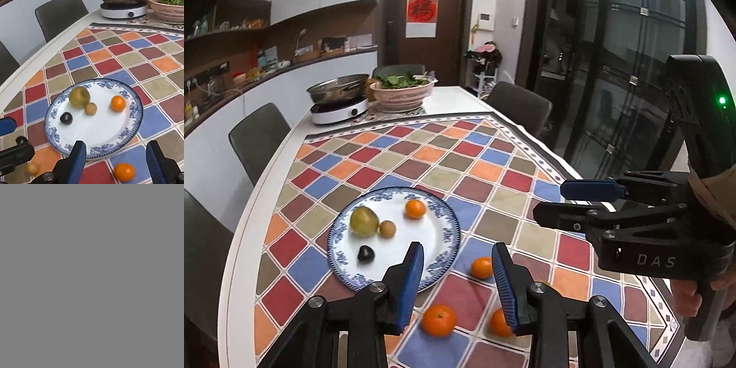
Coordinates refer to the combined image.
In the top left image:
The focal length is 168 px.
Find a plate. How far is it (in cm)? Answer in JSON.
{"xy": [130, 127], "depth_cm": 32.3}
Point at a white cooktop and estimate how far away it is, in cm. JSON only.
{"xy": [123, 11], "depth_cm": 70.3}
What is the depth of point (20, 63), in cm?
106.7
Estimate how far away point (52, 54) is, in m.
0.59
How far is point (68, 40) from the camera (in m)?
0.66
